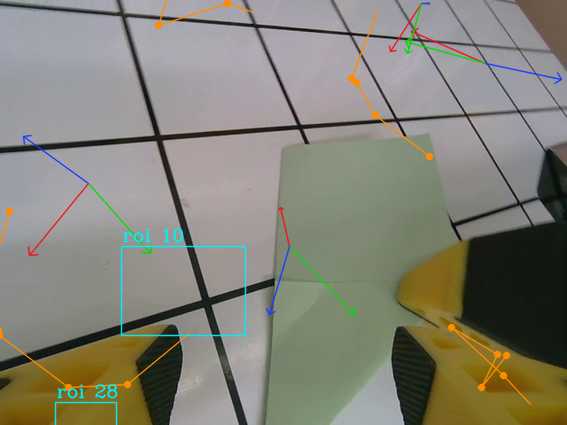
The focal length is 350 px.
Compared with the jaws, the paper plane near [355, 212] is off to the right.
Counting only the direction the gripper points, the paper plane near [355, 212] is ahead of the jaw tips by 15 cm.
